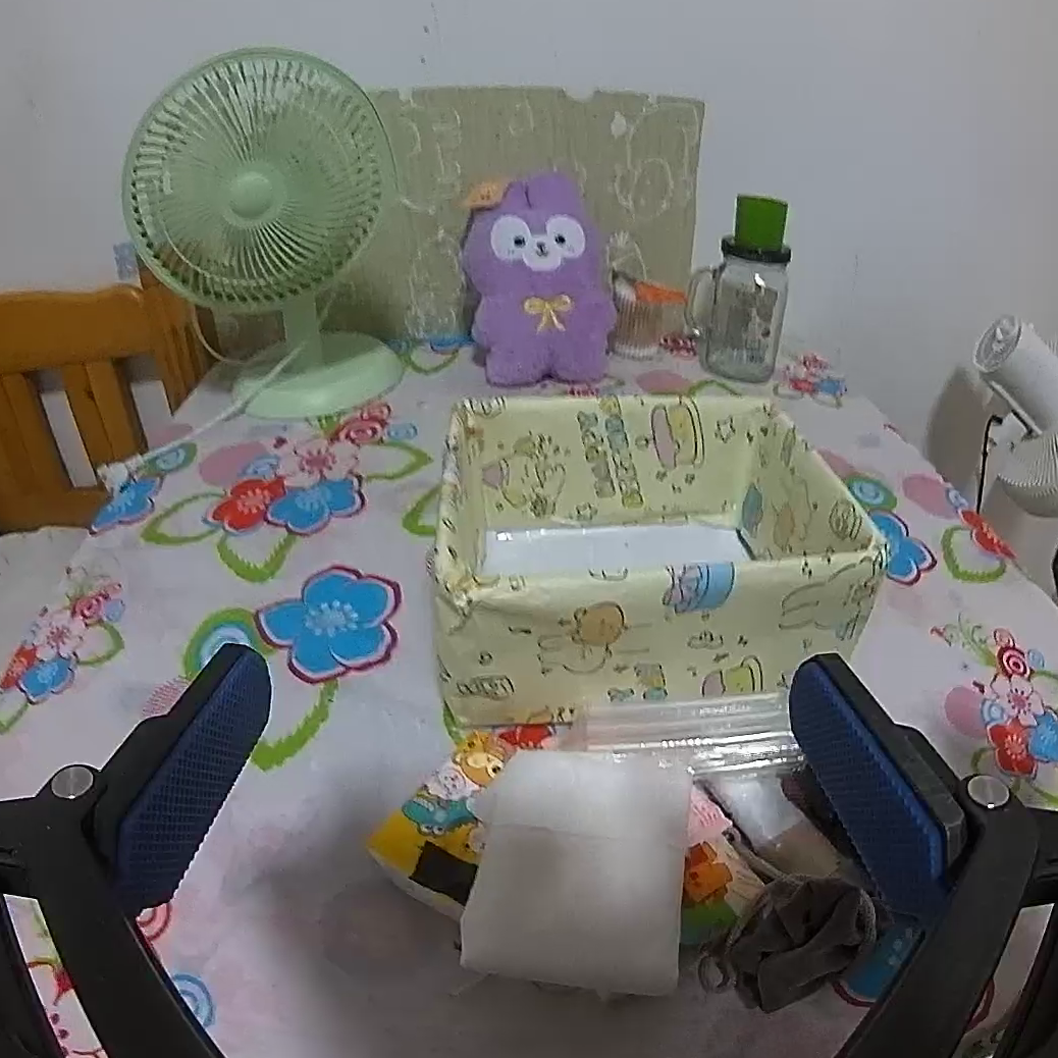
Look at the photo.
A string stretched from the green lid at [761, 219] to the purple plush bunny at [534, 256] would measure 223 mm.
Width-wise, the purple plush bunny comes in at 125 mm.
